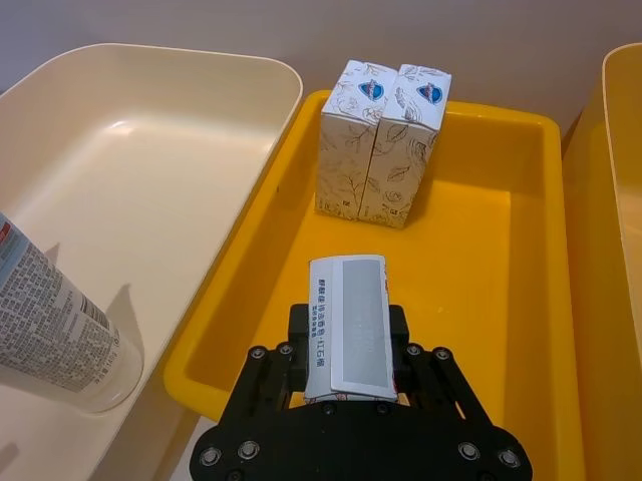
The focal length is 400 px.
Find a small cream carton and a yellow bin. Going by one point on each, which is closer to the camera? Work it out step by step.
Small cream carton: pixel (413, 112), depth ~ 23.0 cm
Yellow bin: pixel (477, 273), depth ~ 28.2 cm
Depths: 23.0 < 28.2
Closer: small cream carton
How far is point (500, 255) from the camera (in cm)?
28.9
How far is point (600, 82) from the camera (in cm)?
22.4
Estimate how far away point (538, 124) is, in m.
0.270
